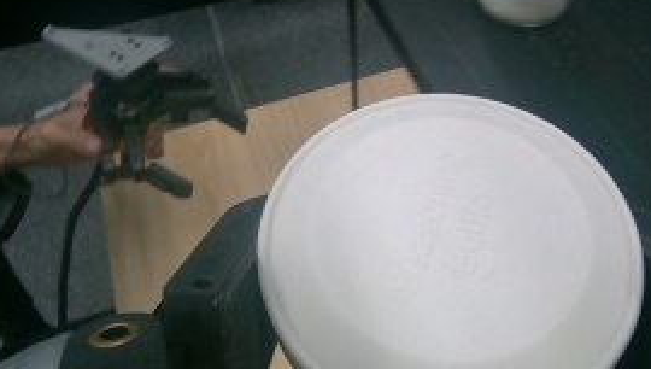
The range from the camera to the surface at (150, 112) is 599 mm.
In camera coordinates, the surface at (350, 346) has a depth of 72 mm.
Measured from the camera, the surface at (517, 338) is 70 mm away.
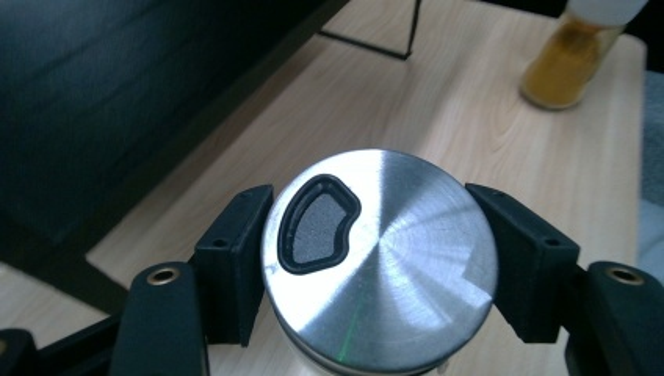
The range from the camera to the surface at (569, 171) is 421 mm.
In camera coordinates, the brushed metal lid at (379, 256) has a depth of 78 mm.
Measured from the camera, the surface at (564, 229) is 374 mm away.
